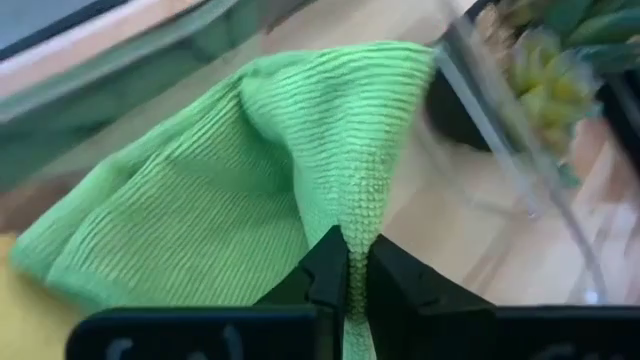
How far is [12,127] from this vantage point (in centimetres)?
12.9

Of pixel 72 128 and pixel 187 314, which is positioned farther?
pixel 72 128

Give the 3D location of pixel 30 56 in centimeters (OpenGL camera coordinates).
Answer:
(-12.2, 5.3, -13.4)

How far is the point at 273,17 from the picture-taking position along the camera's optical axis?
187 mm

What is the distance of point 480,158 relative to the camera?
0.818 ft

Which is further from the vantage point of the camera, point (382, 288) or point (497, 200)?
point (497, 200)

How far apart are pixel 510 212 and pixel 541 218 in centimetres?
4.1

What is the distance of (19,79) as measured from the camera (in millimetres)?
131

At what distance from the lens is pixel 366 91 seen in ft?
0.304

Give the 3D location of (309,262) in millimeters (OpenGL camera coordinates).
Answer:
(-3, -19, -77)

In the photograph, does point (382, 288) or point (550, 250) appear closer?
point (382, 288)

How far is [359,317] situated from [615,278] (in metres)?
0.357

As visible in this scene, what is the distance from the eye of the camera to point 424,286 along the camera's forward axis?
0.213 feet

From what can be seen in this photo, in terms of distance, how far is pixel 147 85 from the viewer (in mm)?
154

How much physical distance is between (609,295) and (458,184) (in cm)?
21.5

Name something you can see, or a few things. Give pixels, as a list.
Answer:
- green towel (251, 180)

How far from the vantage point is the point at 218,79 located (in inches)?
6.66

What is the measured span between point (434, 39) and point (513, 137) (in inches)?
4.15
